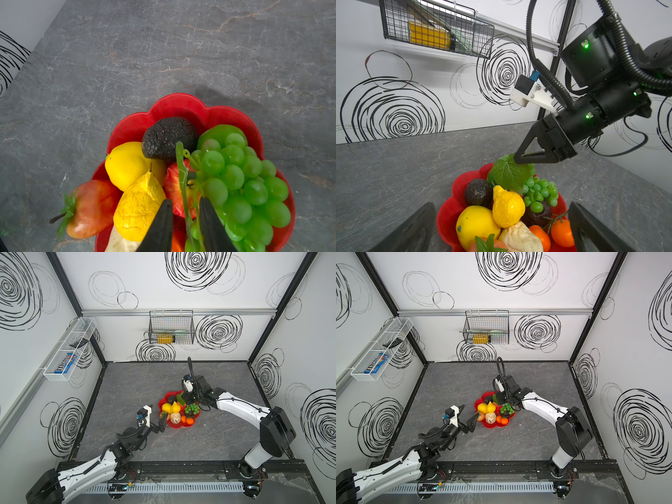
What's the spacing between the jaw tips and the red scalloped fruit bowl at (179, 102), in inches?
Around 5.5 inches.

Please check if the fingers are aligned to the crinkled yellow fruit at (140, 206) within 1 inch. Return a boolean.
False

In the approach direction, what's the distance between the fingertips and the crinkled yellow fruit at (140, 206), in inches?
Around 1.0 inches.

